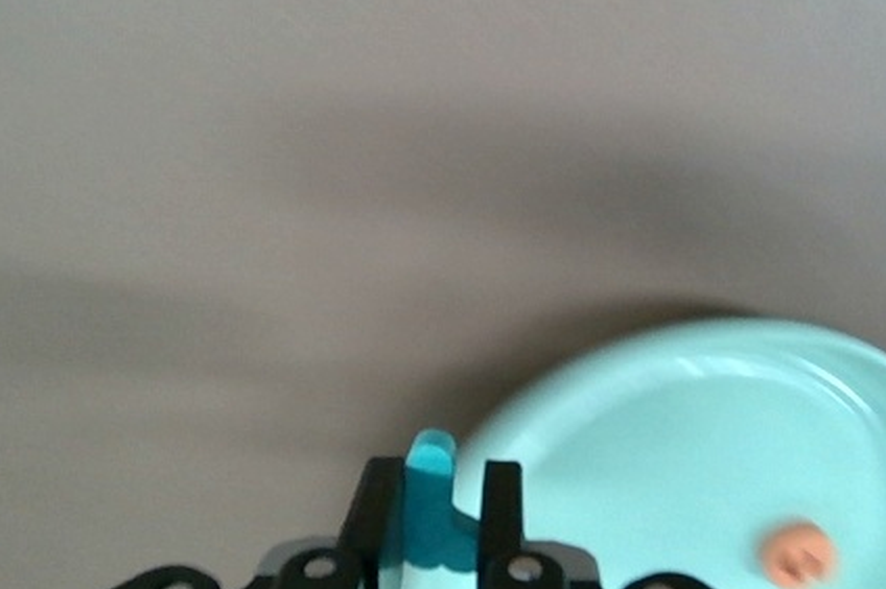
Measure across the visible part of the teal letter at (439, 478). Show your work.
Actual size: about 2.6 cm
Endpoints: (439, 431), (439, 567)
Apparent size = 567 - 431 = 136 px
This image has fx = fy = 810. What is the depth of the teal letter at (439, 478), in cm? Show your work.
Distance = focal length * actual size / apparent size = 810 * 2.6 / 136 = 15.5 cm
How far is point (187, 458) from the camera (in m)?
0.253
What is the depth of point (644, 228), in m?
0.248
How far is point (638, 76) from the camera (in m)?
0.234
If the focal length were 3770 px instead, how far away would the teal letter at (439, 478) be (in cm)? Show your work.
Distance = focal length * actual size / apparent size = 3770 * 2.6 / 136 = 72.1 cm
